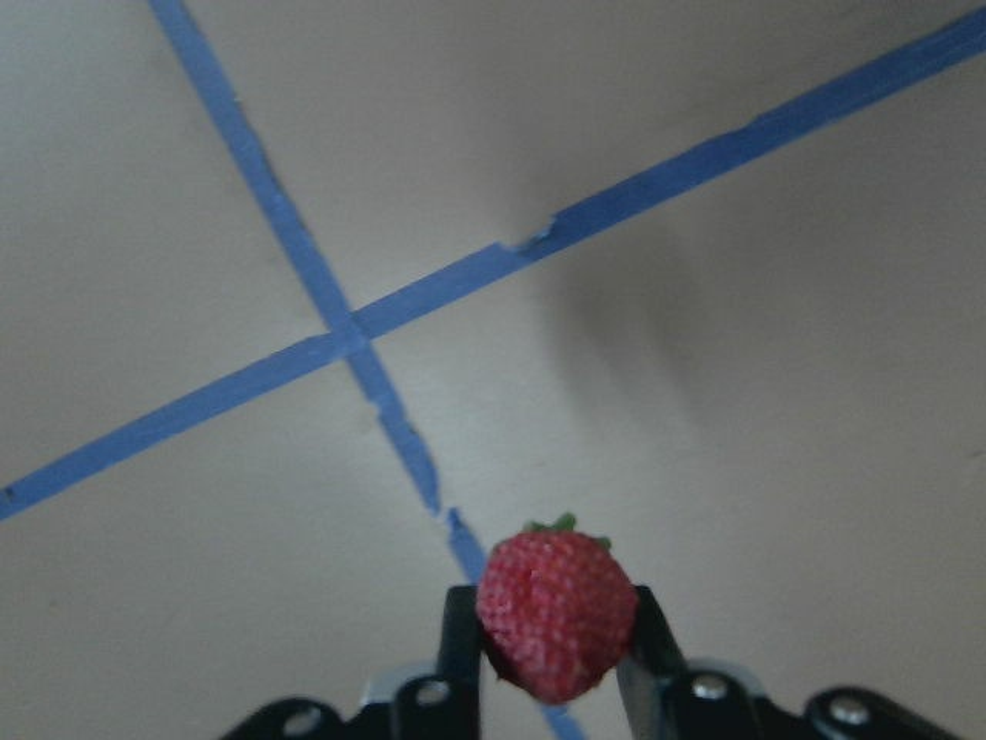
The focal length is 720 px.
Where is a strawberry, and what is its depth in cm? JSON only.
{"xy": [556, 602], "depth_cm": 12.9}
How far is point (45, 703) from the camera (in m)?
0.27
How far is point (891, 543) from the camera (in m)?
0.21
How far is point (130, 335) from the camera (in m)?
0.22
